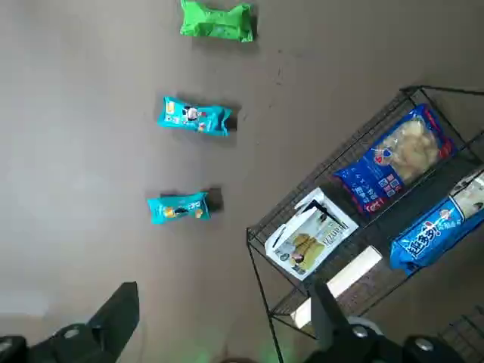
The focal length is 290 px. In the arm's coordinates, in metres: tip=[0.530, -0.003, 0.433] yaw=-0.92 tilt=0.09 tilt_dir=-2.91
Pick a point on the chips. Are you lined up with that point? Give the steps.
Chips: at (193, 117)
Where the gripper would land: (247, 167)
Error right in the picture ≈ -0.094 m
Error up in the picture ≈ 0.095 m
Picture right, in the arm's axes = (cos(yaw), sin(yaw)) = (cos(-0.92), sin(-0.92)) = (0.606, -0.796)
Picture up, in the arm's axes = (-sin(yaw), cos(yaw)) = (0.796, 0.606)
Move = error right * picture right + error up * picture up = -0.094 * (0.606, -0.796) + 0.095 * (0.796, 0.606) = (0.019, 0.132) m
Target = tip + move = (0.530, -0.003) + (0.019, 0.132) = (0.549, 0.129) m
Distance to move = sqrt(0.019^2 + 0.132^2) = 0.133 m
Lined up (within 0.02 m)? 0.133 >= 0.02, so no
